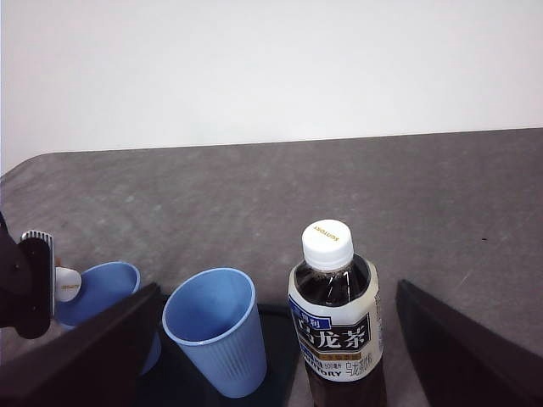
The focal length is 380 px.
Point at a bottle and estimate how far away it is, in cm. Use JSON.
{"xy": [334, 284], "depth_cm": 23.5}
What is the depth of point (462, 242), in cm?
48.4
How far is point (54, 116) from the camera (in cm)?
87.1
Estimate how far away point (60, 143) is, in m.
0.92
